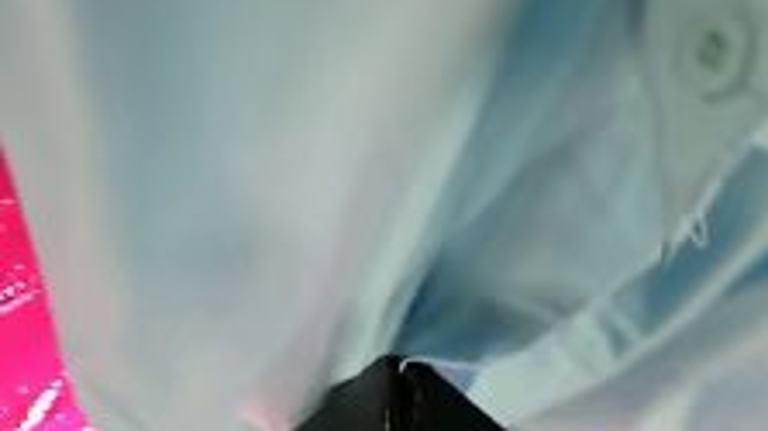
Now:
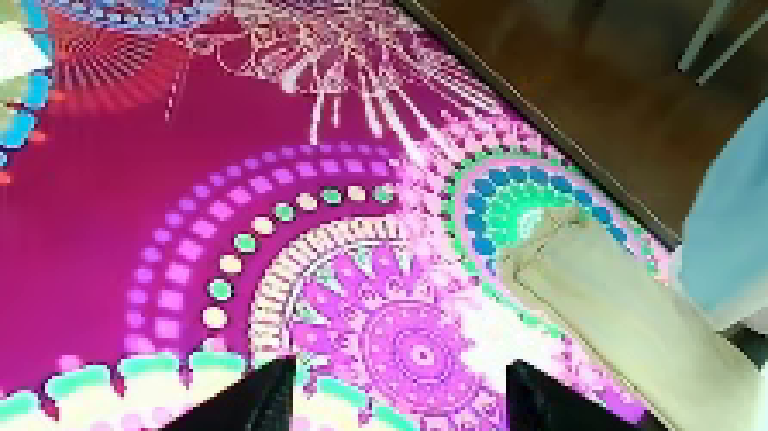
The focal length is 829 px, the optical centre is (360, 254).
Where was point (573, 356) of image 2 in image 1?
out of view
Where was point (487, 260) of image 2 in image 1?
out of view
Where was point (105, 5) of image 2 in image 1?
out of view
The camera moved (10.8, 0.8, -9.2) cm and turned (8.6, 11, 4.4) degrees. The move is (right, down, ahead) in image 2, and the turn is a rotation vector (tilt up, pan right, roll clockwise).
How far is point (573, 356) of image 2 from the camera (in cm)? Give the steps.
Same point in image 1: out of view, so can't triangulate
Depth by eye ≈ 91.3 cm
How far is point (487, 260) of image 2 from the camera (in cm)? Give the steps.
Same point in image 1: out of view, so can't triangulate
Depth by eye ≈ 96.5 cm
